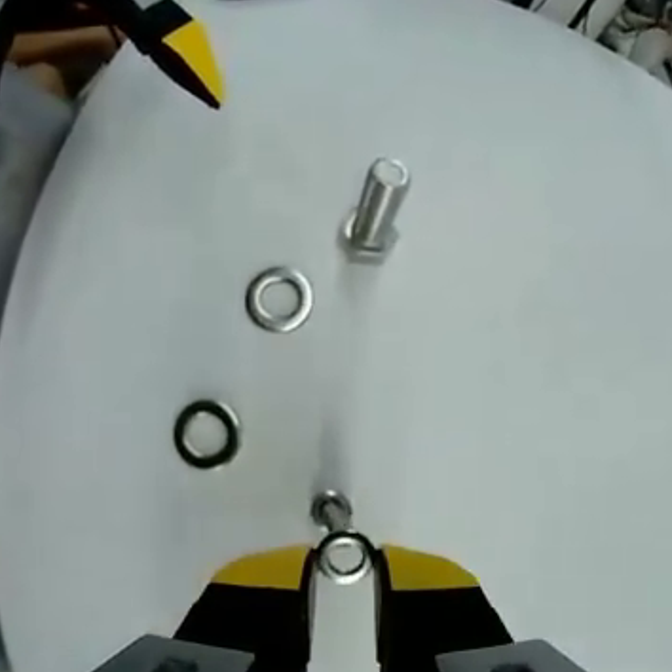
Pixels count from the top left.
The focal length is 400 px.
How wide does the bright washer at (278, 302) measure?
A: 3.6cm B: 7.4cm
A
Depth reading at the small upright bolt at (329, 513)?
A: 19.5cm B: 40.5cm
A
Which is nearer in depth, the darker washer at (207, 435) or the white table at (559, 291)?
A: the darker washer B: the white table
A
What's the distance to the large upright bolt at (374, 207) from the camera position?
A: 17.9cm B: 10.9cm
A
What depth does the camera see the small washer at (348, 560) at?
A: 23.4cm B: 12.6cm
B
